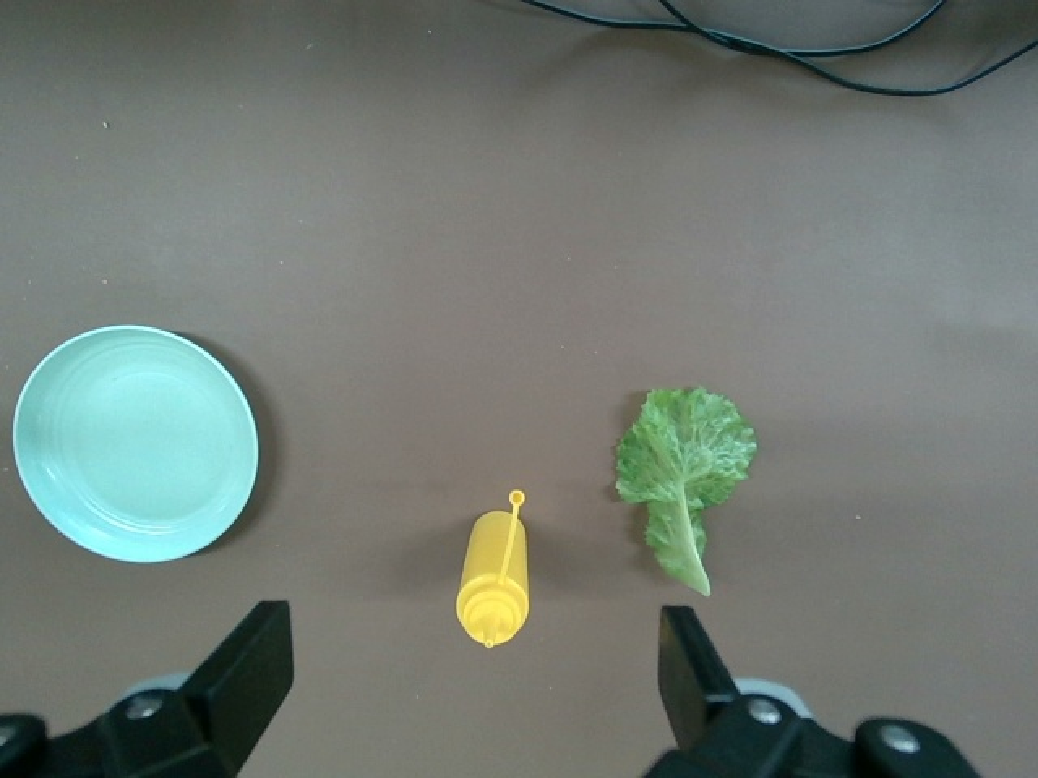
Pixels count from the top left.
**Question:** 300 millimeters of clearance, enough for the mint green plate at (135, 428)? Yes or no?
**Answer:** Yes.

